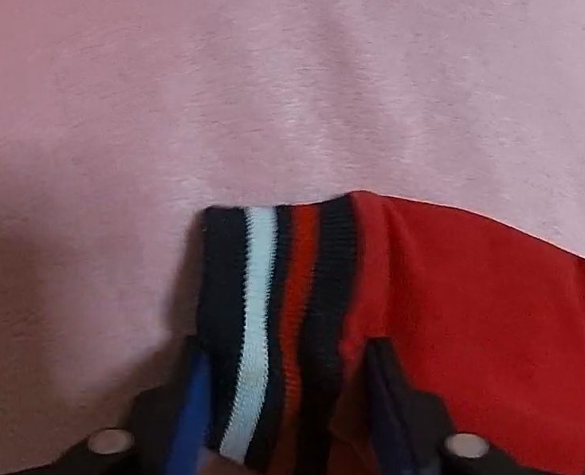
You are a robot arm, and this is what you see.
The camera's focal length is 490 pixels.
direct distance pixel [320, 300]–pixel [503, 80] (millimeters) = 115
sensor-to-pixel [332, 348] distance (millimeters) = 113
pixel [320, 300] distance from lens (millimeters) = 118
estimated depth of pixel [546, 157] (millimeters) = 170
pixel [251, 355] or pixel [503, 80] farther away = pixel [503, 80]
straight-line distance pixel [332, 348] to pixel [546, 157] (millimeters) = 119
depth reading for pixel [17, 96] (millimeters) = 116
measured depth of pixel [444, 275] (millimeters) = 131
